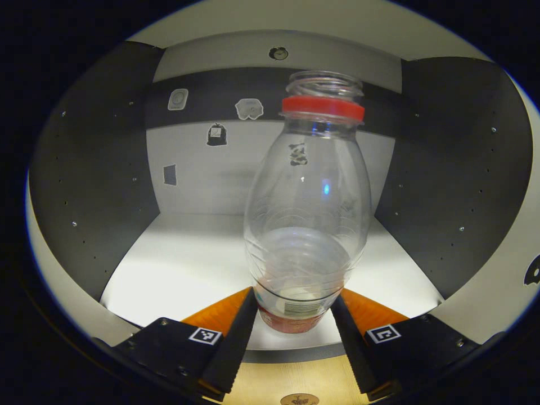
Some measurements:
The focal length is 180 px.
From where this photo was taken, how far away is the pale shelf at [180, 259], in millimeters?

~236 mm

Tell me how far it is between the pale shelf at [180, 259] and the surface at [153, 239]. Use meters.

~0.087 m

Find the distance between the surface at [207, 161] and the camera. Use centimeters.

~30.2 cm

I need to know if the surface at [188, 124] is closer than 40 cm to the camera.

yes

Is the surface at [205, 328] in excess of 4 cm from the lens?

yes

